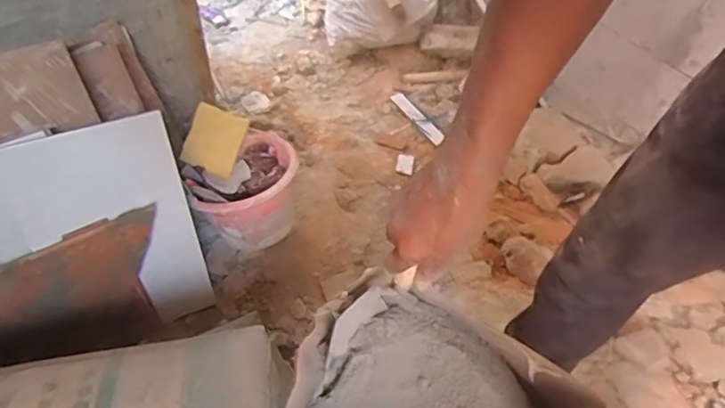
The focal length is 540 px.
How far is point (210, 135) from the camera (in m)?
1.11
